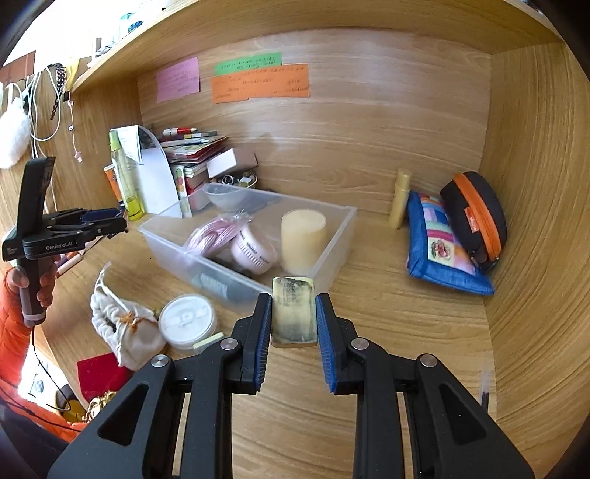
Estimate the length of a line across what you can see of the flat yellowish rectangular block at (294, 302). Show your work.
Real span ≈ 3.9 cm
Opposite edges: (294, 276), (294, 348)
Apparent span = 348 − 276 = 72 px
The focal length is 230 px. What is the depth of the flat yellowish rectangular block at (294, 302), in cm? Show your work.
Distance from the camera = focal length × real span / apparent span = 230 × 3.9 / 72 = 12.5 cm
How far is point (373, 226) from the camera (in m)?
0.385
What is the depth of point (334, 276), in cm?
27.2
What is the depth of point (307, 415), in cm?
15.7
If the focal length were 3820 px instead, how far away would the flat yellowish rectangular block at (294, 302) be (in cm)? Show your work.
Distance from the camera = focal length × real span / apparent span = 3820 × 3.9 / 72 = 206.9 cm
